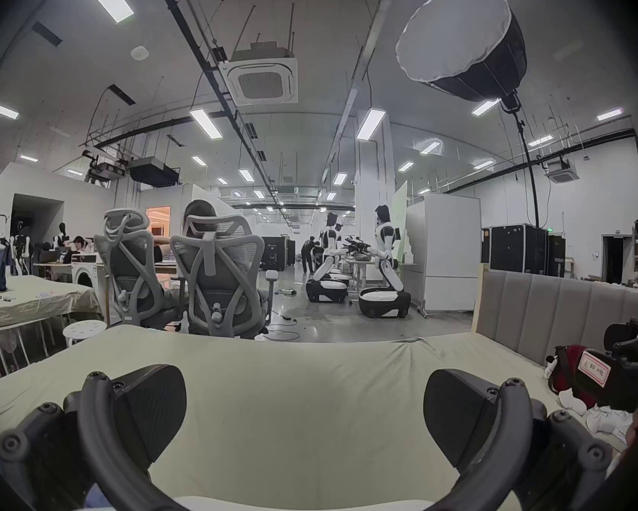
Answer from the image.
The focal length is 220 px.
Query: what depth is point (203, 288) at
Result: About 108.6 centimeters from the camera.
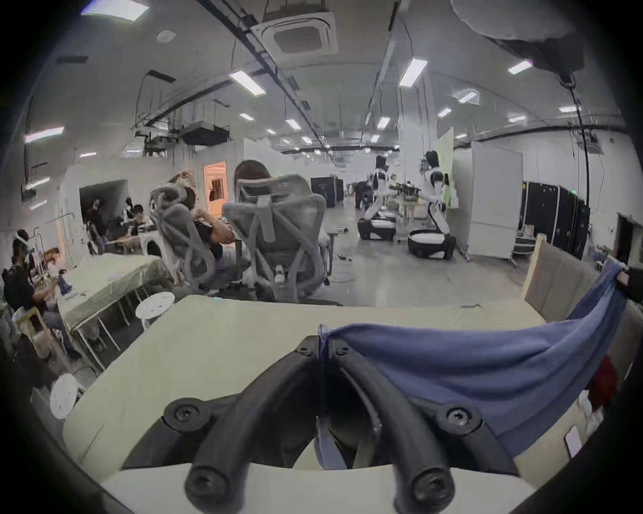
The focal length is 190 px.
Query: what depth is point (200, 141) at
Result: About 478.5 centimeters from the camera.
